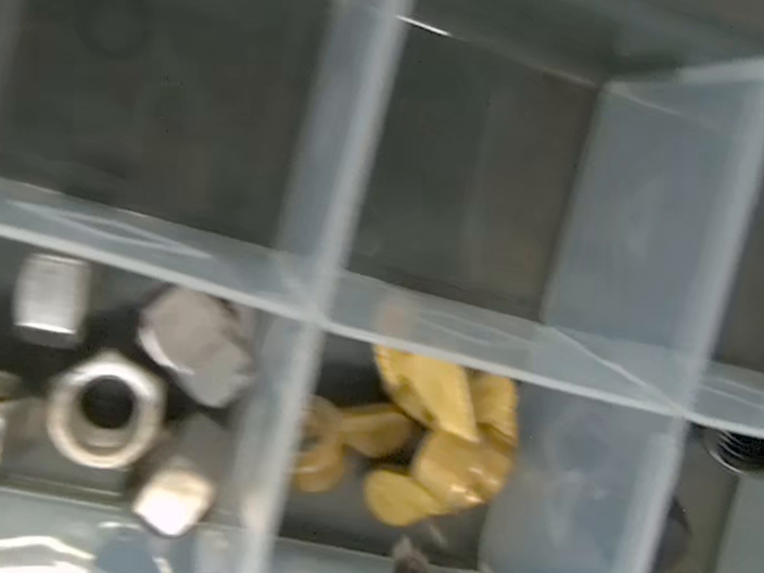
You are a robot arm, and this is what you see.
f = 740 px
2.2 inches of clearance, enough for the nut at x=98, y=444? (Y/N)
Y.
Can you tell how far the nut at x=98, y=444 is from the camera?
6.5 inches.
